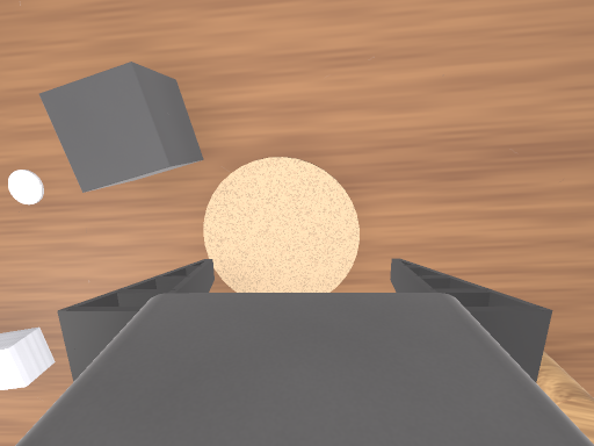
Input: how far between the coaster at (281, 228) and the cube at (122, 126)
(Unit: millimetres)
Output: 100 mm
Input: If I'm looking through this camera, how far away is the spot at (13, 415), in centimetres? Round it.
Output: 26 cm
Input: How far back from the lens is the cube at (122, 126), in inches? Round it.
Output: 6 in
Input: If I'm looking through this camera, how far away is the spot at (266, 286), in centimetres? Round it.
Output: 21 cm
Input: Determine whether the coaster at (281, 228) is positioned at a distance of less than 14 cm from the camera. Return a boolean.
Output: False
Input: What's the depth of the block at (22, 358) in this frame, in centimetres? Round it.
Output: 22 cm
